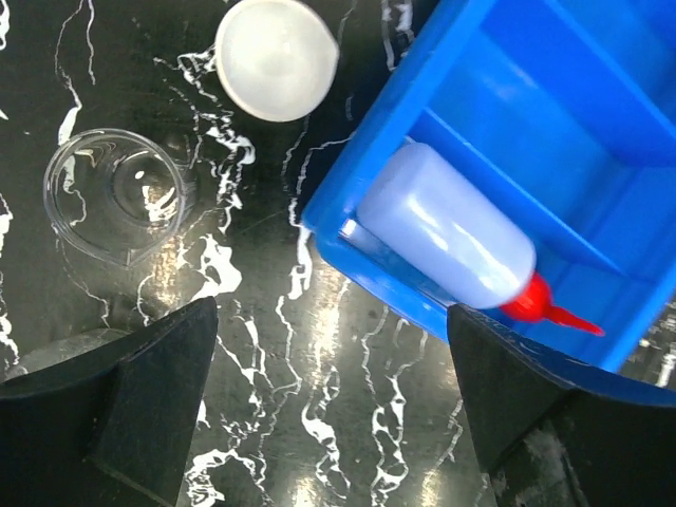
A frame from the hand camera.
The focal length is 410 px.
Q: Tell me the distance from the viewpoint to the tiny white dish at [277, 58].
A: It's 9.1 in away.
Q: Determine whether point [373, 475] is positioned farther from the camera than the translucent squeeze bottle at [454, 238].
A: yes
Q: How far from the camera would you say the blue bin at [549, 127] is?
A: Close to 11.3 in.
Q: Distance, the tiny white dish at [277, 58] to the blue bin at [549, 127]?
A: Just about 7.6 in.
Q: How far is point [383, 67] from me, looking through this camera?
A: Somewhere near 10.2 in.
Q: Point [379, 267] — depth?
A: It's roughly 7.8 in from the lens.
Q: Work out whether point [433, 329] or point [390, 262] is the more distant one.
A: Point [390, 262] is further away.
Q: So how far is point [41, 240] from point [379, 267]?
A: Estimated: 7.8 in.
